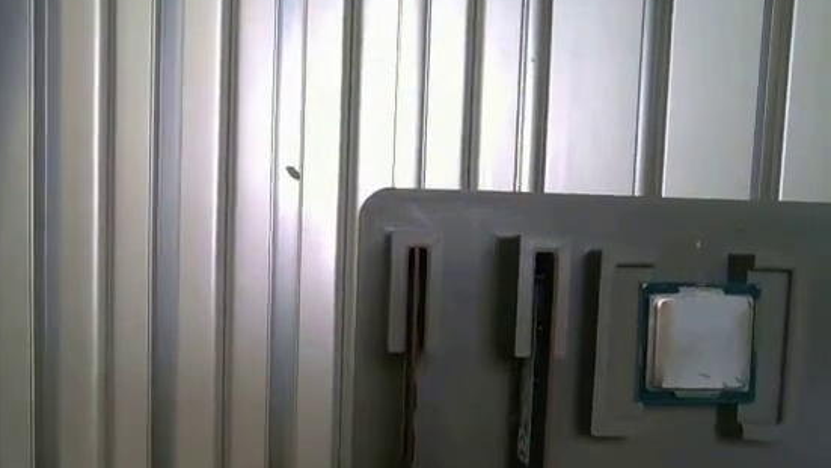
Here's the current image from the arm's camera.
### What distance separates the square silver processor chip from the camera (millimeters)? Roughly is fine. Digits only.
180

### The square silver processor chip — how wide is it in reality (millimeters)? Roughly is fine. Digits only.
32

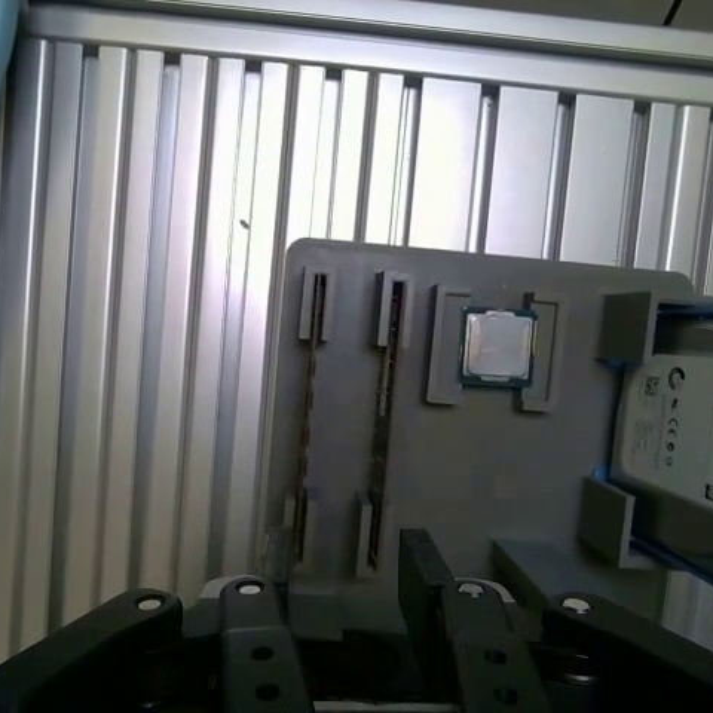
### What distance separates the square silver processor chip from the camera (millimeters)? Roughly is fine. Digits only.
281

